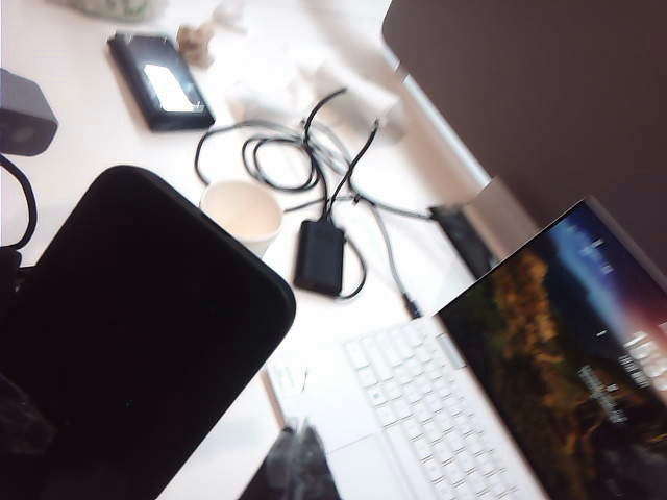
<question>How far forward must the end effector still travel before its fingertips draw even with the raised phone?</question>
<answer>2.3 inches</answer>
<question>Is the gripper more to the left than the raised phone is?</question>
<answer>no</answer>
